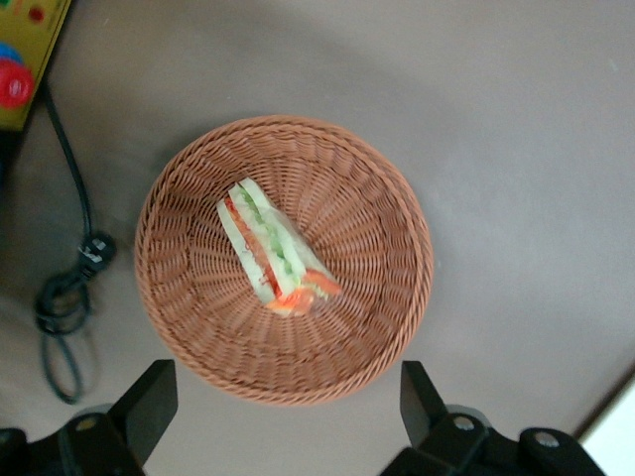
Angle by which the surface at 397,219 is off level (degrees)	64°
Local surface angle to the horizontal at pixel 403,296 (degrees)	63°
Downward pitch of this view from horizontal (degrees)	79°
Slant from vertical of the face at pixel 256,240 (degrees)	39°
